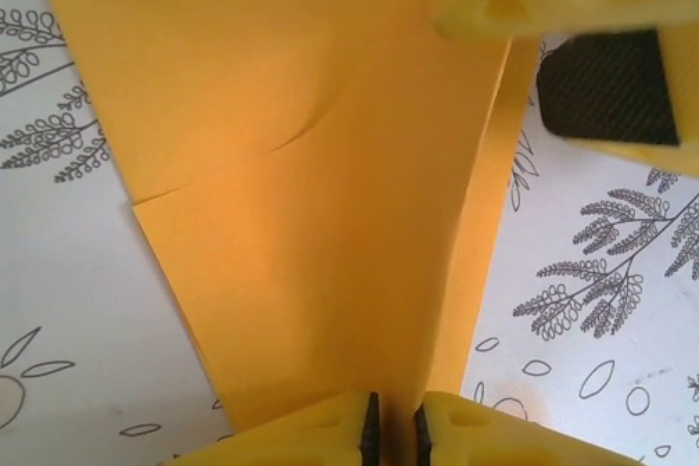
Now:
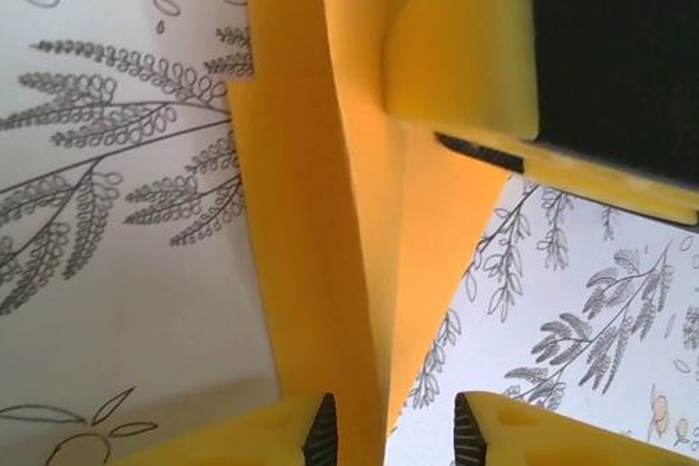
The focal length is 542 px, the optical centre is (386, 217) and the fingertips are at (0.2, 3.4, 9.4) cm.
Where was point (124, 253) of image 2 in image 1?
[6, 197]
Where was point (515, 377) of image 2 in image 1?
[554, 275]
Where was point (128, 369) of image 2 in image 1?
[30, 309]
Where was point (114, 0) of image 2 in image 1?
out of view
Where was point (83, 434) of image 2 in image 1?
out of view
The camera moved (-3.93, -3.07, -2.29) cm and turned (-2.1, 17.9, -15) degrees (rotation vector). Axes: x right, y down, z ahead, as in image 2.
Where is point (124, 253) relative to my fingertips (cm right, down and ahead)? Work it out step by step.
Same point in image 1: (6, 197)
Lens distortion: small
With the camera's turn undone = (6, 197) rotated by (2.1, -17.9, 15) degrees = (-302, 6)
Shift in x = -302 - 124 = -426 px
Pixels from centre = -302 - 386 = -688 px
Depth = (focal length × move right - pixels from centre × move ahead) / shift = (542 × (-3.93) - (-688) × (-2.29)) / (-426) = (-2130.06 - 1575.52) / (-426) = -3705.58 / (-426) = 8.7 cm
Right of the camera = (x - centre x) × depth / focal length = (124 - 386) × 8.7 / 542 = -4.2 cm
Down from the camera = (y - centre y) × depth / focal length = (253 - 217) × 8.7 / 542 = 0.6 cm
Offset = (right, down, depth) - fingertips = (-4.2, 0.6, 8.7) - (0.2, 3.4, 9.4) = (-4.4, -2.8, -0.7) cm
Is that point where the fingertips would close? no
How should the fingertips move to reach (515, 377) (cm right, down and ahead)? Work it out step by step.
Same point in image 1: (554, 275)
Lens distortion: small
With the camera's turn undone = (554, 275) rotated by (2.1, -17.9, 15) degrees = (364, 271)
Shift in x = 364 - 515 = -151 px
Pixels from centre = 364 - 386 = -22 px
Depth = (focal length × move right - pixels from centre × move ahead) / shift = (542 × (-3.93) - (-22) × (-2.29)) / (-151) = (-2130.06 - 50.38) / (-151) = -2180.44 / (-151) = 14.4 cm
Right of the camera = (x - centre x) × depth / focal length = (515 - 386) × 14.4 / 542 = 3.4 cm
Down from the camera = (y - centre y) × depth / focal length = (377 - 217) × 14.4 / 542 = 4.3 cm
Offset = (right, down, depth) - fingertips = (3.4, 4.3, 14.4) - (0.2, 3.4, 9.4) = (3.2, 0.9, 5.0) cm
Is that point where the fingertips would close? no
